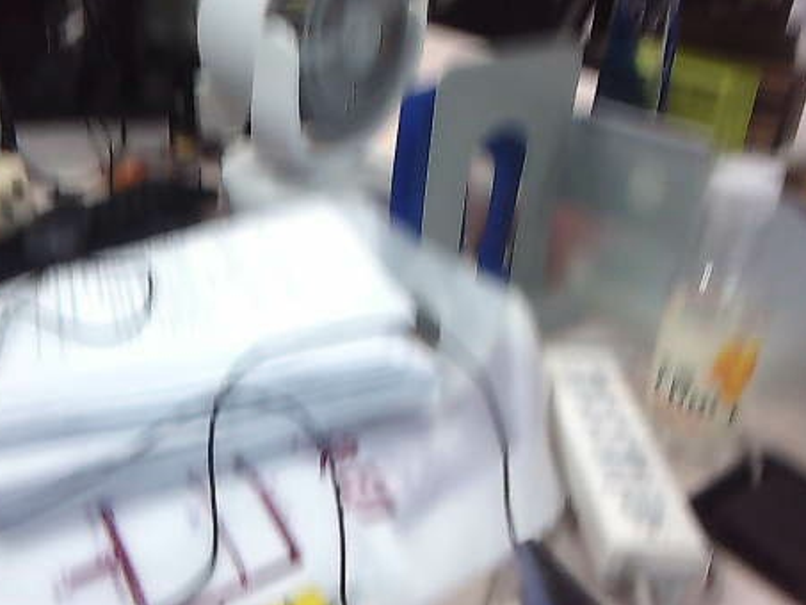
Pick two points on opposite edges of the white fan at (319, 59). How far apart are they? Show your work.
True span: about 24.1 cm
Edges: (203, 65), (416, 55)
Span in the image = sqrt((416 - 203)^2 + (65 - 55)^2) = 213 px
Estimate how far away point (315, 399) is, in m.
0.531
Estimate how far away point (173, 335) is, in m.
0.569
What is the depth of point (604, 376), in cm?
60.2
